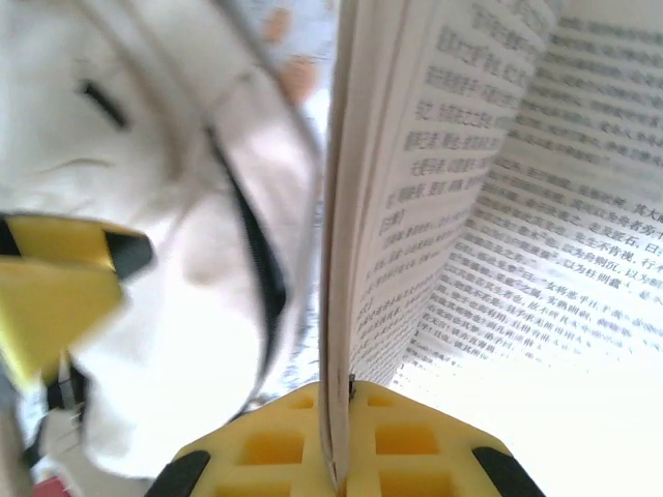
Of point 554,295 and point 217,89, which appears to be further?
point 217,89

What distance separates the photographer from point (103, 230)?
191mm

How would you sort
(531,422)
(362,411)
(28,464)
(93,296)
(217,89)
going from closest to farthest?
1. (362,411)
2. (93,296)
3. (531,422)
4. (217,89)
5. (28,464)

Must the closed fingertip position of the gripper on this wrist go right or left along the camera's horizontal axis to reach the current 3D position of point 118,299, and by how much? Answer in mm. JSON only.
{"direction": "left", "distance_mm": 76}

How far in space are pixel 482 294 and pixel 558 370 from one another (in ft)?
0.15

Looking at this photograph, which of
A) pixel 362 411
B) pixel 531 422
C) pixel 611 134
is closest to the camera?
pixel 362 411

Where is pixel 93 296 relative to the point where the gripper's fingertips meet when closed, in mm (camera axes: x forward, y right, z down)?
(37, -79, -20)

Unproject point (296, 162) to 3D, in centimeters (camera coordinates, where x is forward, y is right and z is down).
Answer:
(23.7, -2.2, -5.0)

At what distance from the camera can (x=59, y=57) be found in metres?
0.28

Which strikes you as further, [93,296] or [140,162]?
[140,162]

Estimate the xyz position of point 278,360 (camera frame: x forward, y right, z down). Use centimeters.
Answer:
(25.8, -3.6, 7.2)

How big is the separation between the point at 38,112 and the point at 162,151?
0.13 m

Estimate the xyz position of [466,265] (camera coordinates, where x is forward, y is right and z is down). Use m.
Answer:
(0.193, 0.063, 0.008)

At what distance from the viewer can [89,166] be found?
285mm

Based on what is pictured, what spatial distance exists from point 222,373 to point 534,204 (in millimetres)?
188

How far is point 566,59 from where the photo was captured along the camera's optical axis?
6.33 inches

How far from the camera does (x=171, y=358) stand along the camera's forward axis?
24.3 cm

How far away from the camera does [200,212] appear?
244mm

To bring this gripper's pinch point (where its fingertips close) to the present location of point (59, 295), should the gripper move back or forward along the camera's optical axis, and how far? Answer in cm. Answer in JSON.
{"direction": "forward", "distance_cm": 2.8}

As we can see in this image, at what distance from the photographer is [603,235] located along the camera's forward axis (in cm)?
16.5

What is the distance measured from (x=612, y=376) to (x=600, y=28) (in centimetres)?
14.1

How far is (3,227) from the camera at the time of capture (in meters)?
0.18

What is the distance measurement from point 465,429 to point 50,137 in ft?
1.14

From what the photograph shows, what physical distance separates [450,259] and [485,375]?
5.9 centimetres

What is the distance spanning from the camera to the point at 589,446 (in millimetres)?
177

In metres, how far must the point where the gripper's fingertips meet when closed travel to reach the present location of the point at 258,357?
0.15

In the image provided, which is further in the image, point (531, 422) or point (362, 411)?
point (531, 422)
